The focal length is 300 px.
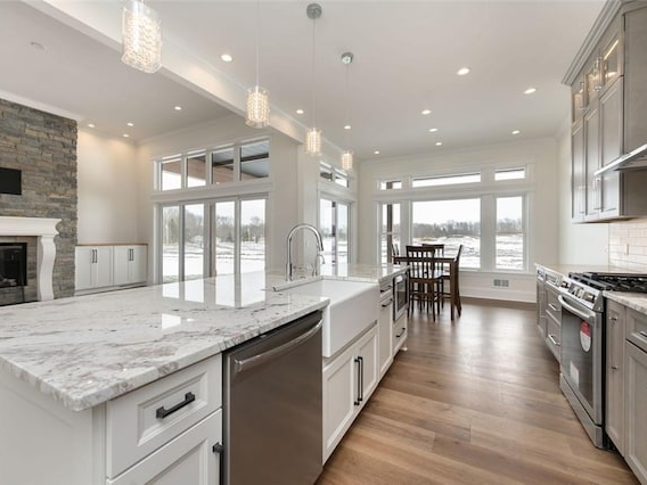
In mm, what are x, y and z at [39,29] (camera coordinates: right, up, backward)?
(-2854, 2142, -2832)

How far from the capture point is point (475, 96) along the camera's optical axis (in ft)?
13.0

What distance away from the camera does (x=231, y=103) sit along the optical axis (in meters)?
3.49

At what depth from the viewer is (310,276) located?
237 centimetres

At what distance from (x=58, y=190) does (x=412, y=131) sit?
6222mm

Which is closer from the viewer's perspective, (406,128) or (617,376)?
(617,376)

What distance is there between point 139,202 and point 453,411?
7202mm

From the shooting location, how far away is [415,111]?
4.37 m

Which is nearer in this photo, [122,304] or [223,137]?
[122,304]

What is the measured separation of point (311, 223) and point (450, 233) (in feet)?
10.5

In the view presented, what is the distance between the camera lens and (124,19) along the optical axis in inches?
55.7

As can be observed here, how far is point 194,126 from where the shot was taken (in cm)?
576

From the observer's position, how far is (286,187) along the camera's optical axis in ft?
16.3

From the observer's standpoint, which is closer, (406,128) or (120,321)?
(120,321)

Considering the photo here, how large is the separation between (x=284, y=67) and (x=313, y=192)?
87.6 inches

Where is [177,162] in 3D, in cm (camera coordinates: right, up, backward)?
(-318, 174, -628)

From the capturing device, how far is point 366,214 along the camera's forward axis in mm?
7133

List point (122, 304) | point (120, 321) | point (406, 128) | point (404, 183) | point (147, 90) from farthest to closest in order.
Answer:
point (404, 183), point (406, 128), point (147, 90), point (122, 304), point (120, 321)

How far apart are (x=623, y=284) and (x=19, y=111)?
24.3 feet

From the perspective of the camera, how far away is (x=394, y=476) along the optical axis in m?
1.56

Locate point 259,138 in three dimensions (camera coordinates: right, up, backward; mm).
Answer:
(-1160, 1856, -5247)

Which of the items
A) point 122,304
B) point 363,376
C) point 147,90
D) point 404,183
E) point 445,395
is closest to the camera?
point 122,304

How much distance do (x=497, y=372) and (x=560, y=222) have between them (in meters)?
3.88
